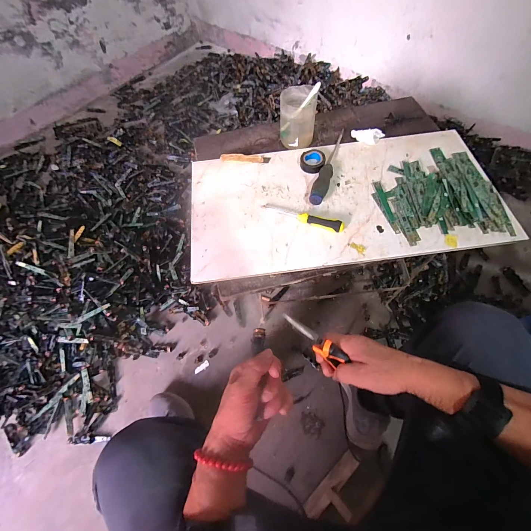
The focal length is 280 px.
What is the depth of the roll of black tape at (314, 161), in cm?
59.0
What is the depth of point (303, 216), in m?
0.520
